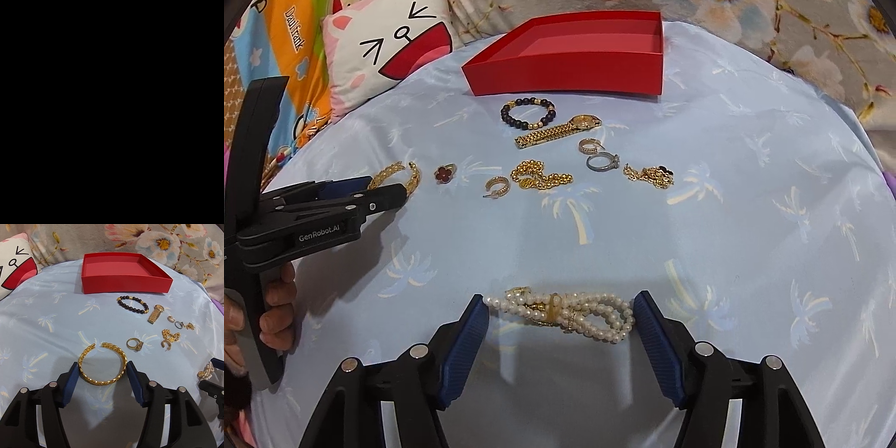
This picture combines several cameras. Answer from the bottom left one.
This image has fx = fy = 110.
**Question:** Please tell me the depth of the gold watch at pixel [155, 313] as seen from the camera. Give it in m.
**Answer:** around 0.208 m

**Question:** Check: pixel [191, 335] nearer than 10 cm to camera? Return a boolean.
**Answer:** false

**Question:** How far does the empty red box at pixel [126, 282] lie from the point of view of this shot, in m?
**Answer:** around 0.225 m

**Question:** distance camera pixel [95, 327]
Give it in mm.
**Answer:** around 170 mm

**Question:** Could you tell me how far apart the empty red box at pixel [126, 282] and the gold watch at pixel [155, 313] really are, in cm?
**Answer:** around 9.8 cm

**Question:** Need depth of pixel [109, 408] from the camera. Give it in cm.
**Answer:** around 9.6 cm

